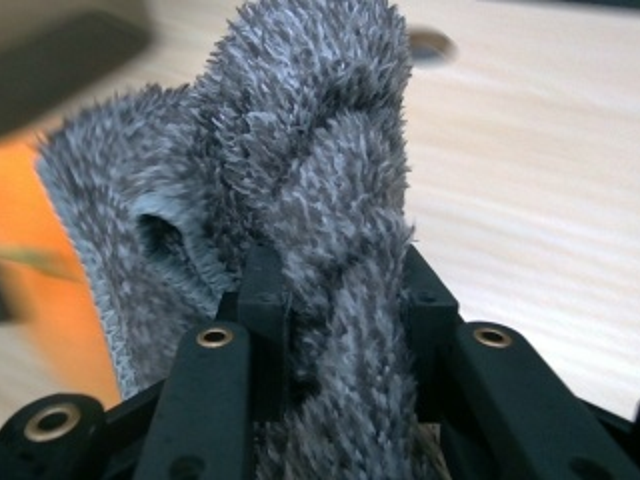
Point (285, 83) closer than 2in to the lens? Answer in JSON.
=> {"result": false}
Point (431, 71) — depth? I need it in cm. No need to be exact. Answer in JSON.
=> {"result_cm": 32}
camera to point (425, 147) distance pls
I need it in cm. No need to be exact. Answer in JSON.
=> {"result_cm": 28}
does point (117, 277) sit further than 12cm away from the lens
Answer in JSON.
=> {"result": false}
